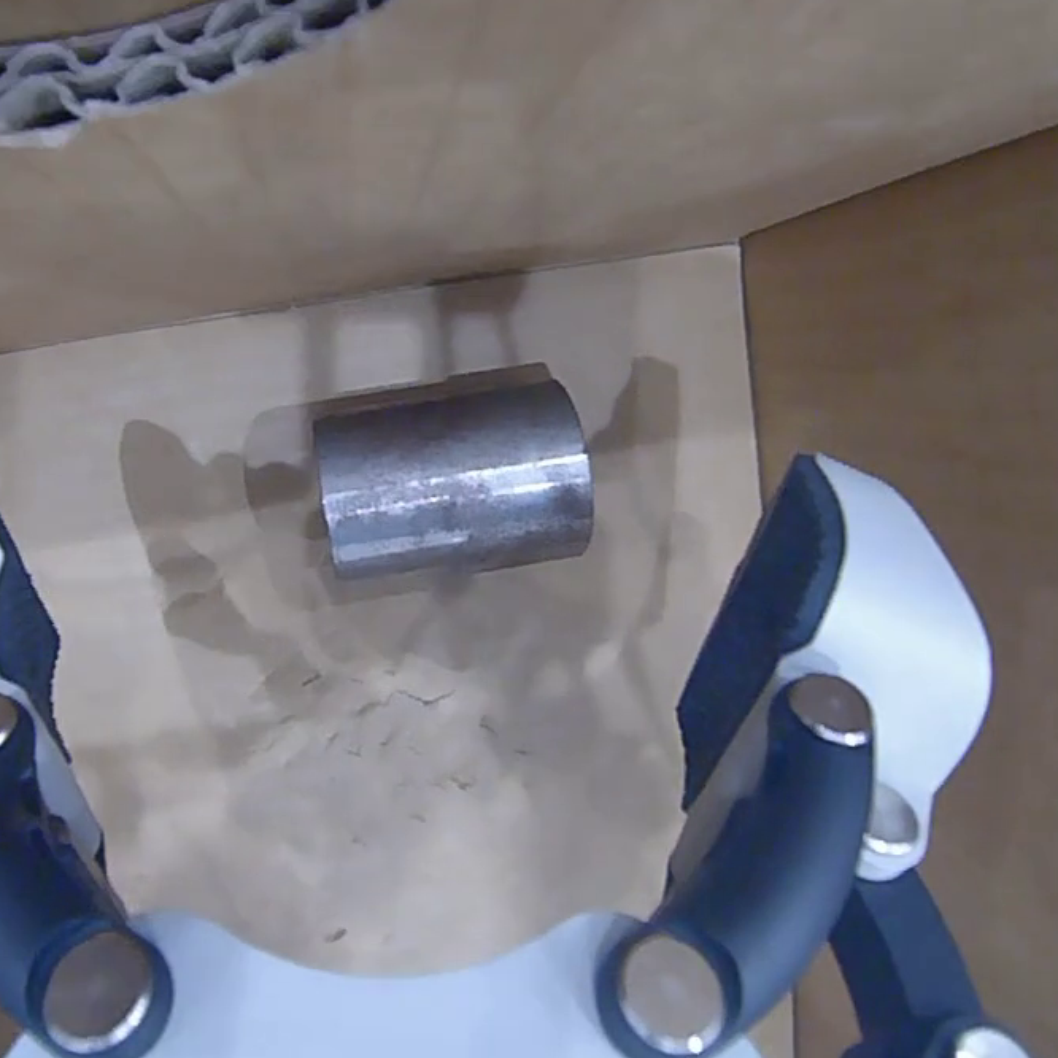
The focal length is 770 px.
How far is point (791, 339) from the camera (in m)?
0.16
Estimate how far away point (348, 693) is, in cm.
18.6
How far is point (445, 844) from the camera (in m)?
0.19
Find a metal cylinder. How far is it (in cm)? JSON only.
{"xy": [461, 472], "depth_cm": 14.6}
